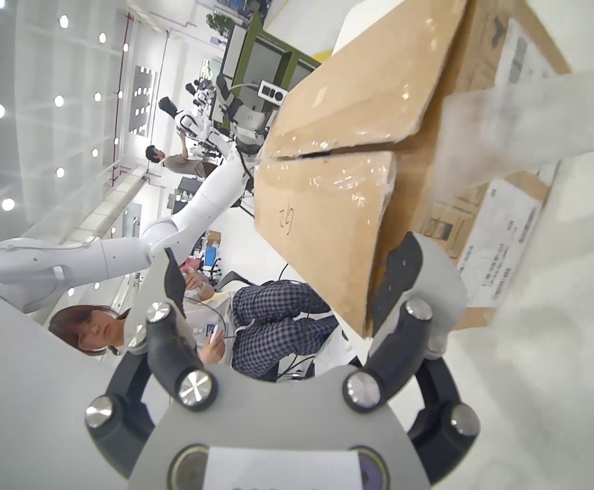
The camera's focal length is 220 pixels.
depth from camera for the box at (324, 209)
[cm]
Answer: About 18.6 centimetres.
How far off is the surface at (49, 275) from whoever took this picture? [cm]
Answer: That's 40.7 centimetres.
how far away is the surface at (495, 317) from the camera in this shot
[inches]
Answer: I'd say 7.7 inches.
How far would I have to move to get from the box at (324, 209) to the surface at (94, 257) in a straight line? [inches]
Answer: Straight line: 20.5 inches.
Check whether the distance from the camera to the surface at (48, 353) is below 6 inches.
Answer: No
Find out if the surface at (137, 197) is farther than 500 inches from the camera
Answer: No
